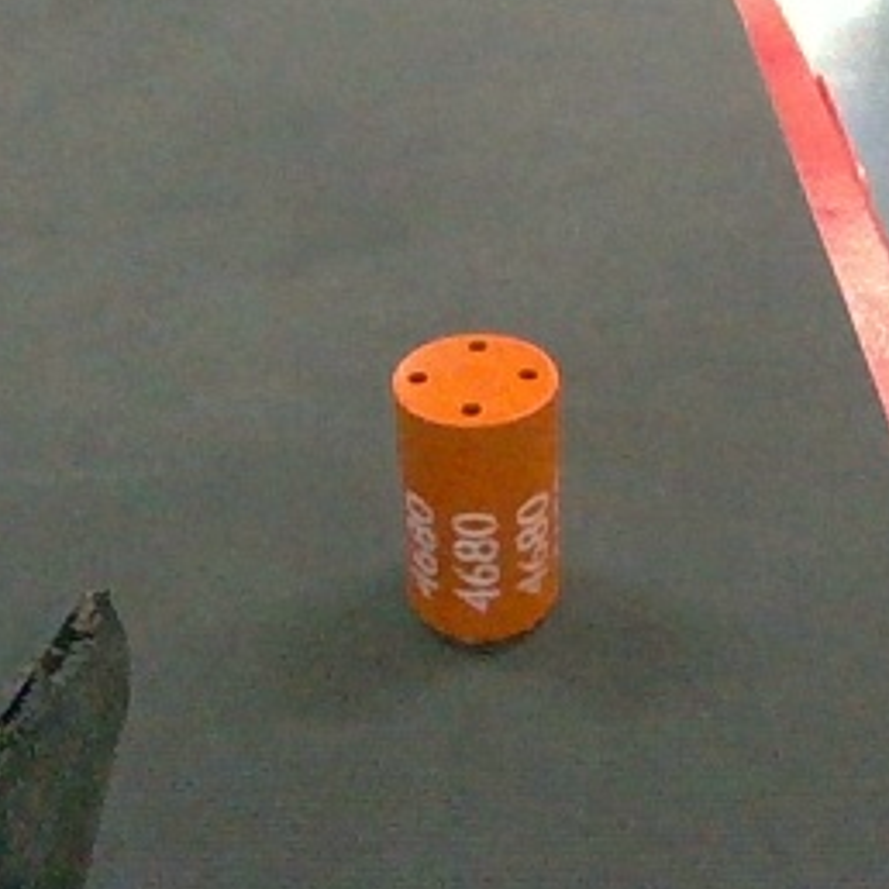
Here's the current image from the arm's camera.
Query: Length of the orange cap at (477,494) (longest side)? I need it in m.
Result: Approximately 0.088 m.
